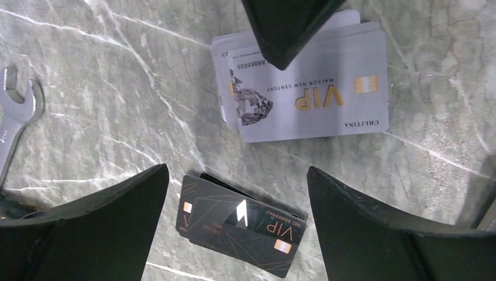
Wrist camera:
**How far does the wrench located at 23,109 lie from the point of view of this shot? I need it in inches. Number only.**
8.9

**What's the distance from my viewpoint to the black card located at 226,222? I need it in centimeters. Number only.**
19.3

